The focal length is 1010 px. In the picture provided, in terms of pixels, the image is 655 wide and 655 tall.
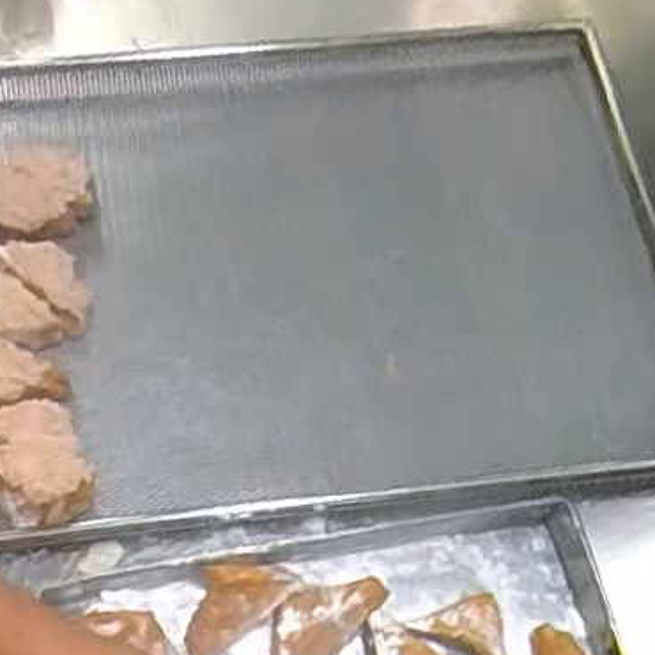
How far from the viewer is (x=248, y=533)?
2.179 feet

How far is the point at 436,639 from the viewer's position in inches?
25.31

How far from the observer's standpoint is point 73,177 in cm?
78.1

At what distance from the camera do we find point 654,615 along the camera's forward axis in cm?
71.8

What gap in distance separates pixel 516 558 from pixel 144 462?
0.265 meters

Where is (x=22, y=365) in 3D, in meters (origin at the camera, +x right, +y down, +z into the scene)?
(-0.214, 0.026, 0.695)

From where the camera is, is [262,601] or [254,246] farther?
[254,246]

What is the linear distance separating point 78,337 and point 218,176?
20.6cm

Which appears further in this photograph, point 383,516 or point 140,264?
point 140,264

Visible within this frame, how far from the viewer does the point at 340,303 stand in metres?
0.820

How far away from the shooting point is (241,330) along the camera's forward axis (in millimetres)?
789

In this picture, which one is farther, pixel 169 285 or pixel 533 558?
pixel 169 285

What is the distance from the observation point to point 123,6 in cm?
92.8

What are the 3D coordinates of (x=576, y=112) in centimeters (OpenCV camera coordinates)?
(21.1, -17.9, 94.7)

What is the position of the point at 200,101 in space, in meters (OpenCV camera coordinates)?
(-0.113, -0.193, 0.924)

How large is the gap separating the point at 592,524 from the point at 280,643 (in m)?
0.232

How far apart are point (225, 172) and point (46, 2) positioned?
228 mm

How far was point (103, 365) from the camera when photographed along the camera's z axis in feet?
2.449

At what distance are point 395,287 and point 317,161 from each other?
0.468ft

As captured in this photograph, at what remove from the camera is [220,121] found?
934 millimetres

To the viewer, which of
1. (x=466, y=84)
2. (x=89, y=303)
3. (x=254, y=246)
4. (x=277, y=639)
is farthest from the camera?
(x=466, y=84)

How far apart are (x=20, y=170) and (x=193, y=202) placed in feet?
0.476

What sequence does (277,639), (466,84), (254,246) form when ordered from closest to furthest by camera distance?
(277,639) < (254,246) < (466,84)
